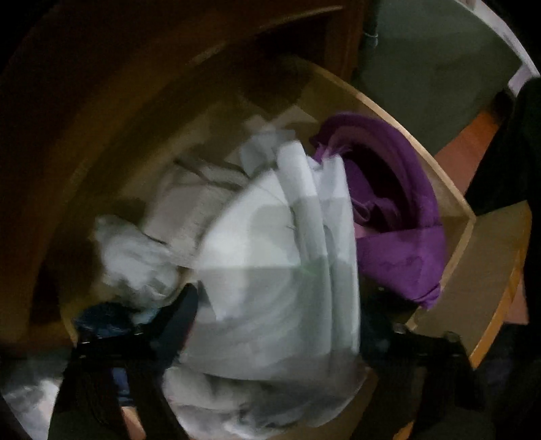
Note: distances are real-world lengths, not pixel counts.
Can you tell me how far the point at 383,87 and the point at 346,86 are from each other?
0.163 metres

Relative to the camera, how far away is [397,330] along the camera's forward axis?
62 mm

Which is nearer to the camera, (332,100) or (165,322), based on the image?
(165,322)

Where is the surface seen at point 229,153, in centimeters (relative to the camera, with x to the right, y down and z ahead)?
(-4.7, -9.0, 22.9)

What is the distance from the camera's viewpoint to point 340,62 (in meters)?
0.144

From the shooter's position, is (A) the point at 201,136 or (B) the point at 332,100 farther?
(A) the point at 201,136

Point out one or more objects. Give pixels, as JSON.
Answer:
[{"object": "open wooden drawer", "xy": [452, 203]}, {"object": "purple garment", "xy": [398, 217]}]

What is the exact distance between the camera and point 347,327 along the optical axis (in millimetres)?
80

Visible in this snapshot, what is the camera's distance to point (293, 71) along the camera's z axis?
0.597ft

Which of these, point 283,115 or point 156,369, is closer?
point 156,369

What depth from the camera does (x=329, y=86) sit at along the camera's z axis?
0.553ft

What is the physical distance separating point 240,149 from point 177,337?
0.683 ft

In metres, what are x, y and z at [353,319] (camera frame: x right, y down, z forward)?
(0.036, 0.039, 0.080)

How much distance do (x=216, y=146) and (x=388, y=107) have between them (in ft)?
0.942

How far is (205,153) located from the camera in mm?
231

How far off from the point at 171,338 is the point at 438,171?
0.756ft

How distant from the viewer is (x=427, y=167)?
0.147 meters

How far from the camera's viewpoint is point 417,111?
22.0 cm
